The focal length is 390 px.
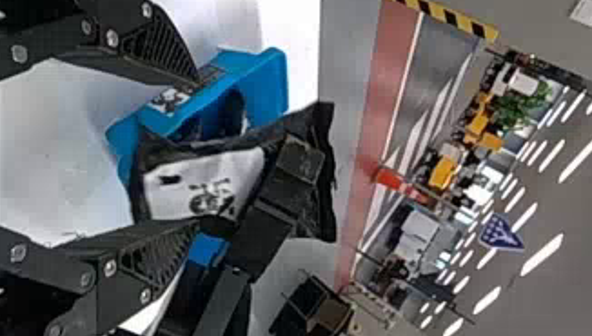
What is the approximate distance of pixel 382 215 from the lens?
742.1cm

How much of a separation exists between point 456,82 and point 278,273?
5174mm

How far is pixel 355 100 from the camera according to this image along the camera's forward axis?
326.0 centimetres

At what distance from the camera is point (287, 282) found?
4524 millimetres

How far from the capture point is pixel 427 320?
25.813ft

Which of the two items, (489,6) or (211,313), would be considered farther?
(489,6)

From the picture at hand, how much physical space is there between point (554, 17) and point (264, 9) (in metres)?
2.14

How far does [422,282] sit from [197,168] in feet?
28.57

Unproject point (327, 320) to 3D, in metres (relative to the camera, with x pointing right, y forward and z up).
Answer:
(0.379, 4.625, -1.779)

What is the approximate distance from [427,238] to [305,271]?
4.22 metres

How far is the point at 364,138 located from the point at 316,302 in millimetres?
2058

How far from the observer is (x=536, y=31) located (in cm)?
209.5

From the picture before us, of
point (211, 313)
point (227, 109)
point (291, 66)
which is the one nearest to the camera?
point (211, 313)

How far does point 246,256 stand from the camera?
0.26m

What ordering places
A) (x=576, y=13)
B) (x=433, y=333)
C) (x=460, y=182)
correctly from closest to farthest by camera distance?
(x=576, y=13) → (x=433, y=333) → (x=460, y=182)

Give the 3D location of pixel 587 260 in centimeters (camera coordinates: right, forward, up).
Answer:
(336.6, 428.7, -107.7)

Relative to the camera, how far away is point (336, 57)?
2.56m

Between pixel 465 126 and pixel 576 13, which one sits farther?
pixel 465 126

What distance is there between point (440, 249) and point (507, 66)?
4951mm

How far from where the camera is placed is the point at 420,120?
613.4cm

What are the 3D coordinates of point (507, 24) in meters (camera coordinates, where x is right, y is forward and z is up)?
(1.246, 2.180, 0.846)

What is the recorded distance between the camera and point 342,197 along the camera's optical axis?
4.55 meters

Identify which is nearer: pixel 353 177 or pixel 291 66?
pixel 291 66
